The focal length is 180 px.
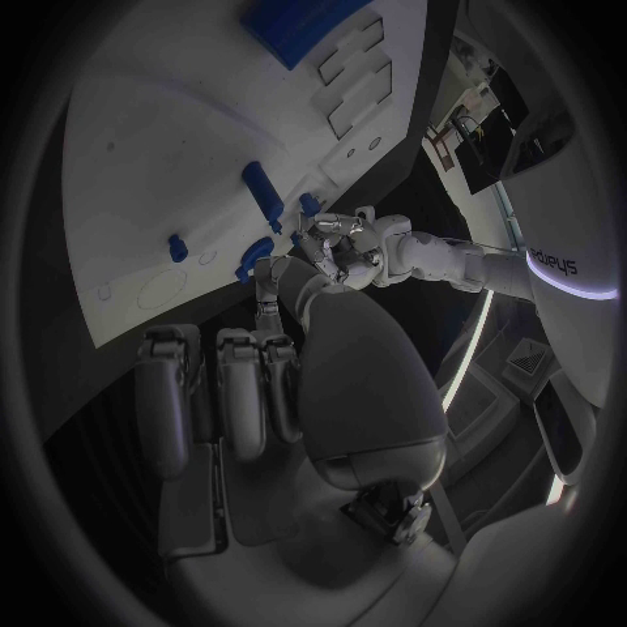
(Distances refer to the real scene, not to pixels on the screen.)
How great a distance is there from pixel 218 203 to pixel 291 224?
18.3cm

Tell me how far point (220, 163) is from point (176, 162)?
3.1cm

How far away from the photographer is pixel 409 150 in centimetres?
33.9

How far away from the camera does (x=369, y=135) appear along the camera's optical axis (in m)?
0.18

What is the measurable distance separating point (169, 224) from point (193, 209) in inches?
0.80

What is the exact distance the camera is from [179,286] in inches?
7.40

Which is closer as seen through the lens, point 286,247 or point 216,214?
point 216,214

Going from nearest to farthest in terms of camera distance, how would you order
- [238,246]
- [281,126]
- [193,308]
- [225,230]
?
[281,126], [225,230], [238,246], [193,308]

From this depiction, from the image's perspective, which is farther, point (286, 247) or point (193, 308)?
point (286, 247)

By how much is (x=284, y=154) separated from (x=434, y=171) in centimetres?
210.4

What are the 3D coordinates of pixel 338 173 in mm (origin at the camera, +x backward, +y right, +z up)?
(-230, 46, 167)

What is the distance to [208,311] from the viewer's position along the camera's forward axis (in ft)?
1.16

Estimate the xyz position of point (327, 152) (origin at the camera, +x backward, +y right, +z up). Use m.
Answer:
(-0.179, 0.023, 0.156)

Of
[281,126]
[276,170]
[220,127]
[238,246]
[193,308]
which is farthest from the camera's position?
[193,308]

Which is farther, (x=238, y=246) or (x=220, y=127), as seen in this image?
(x=238, y=246)

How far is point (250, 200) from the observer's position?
15.1 cm

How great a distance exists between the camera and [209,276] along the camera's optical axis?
0.23 meters

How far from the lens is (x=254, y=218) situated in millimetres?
200

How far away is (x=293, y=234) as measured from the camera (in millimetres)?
336

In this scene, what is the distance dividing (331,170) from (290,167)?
7.3 centimetres

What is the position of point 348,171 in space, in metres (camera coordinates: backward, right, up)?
(-0.248, 0.065, 0.183)

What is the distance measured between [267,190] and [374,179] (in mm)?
395

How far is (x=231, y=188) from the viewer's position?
4.70 inches
